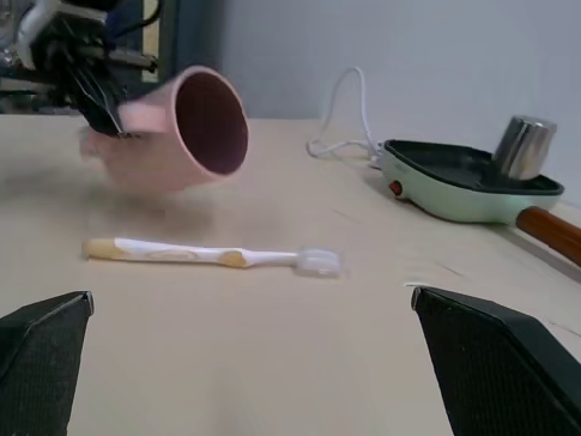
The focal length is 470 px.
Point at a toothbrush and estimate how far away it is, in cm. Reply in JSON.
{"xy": [212, 255], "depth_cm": 34.1}
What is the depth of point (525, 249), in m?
0.445
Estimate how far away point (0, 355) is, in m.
0.067
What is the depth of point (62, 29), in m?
0.317
